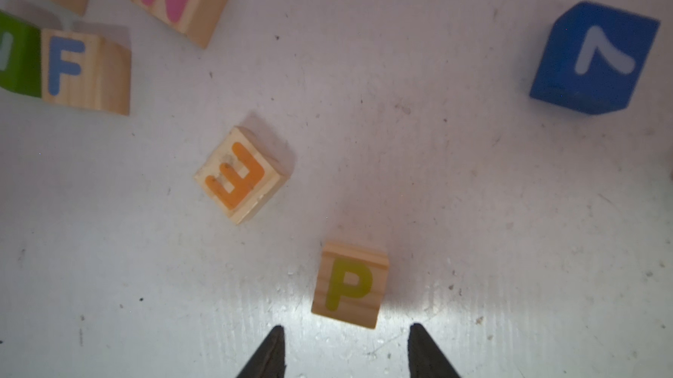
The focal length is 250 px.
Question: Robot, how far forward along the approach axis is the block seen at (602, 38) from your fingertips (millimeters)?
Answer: 47

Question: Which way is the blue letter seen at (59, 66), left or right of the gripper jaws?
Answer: left

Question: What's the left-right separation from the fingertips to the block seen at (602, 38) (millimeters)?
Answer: right 93

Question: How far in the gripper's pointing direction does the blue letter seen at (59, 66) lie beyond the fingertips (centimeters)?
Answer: 6

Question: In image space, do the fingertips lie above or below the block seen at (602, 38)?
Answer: below

